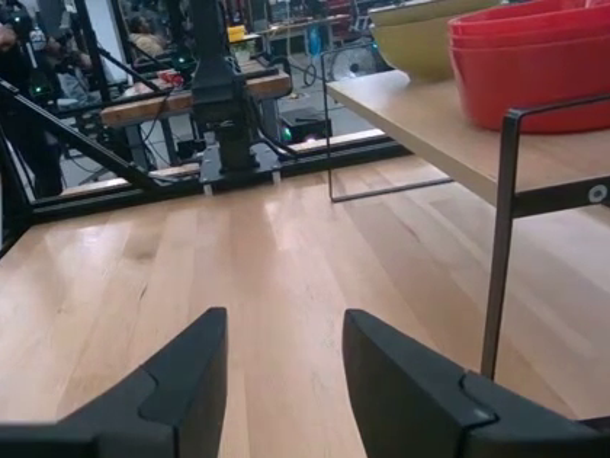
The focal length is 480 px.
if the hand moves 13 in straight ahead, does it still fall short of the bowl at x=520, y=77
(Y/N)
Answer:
N
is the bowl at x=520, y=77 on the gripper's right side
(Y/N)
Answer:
Y
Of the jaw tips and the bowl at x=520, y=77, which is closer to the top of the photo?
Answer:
the bowl at x=520, y=77
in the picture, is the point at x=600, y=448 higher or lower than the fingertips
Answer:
lower
